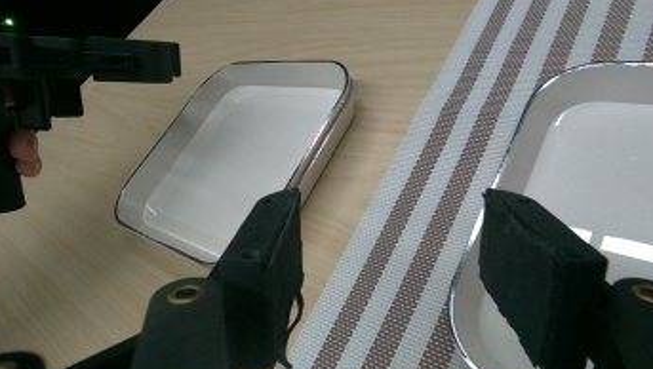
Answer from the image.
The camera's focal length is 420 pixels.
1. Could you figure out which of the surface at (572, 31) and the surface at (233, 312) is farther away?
the surface at (572, 31)
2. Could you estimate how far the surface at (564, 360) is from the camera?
2.7 in
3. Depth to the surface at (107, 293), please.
11.5 in
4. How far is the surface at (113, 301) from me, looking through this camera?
11.2 in
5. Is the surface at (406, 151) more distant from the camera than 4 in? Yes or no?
yes
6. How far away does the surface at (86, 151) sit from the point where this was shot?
17.5 in
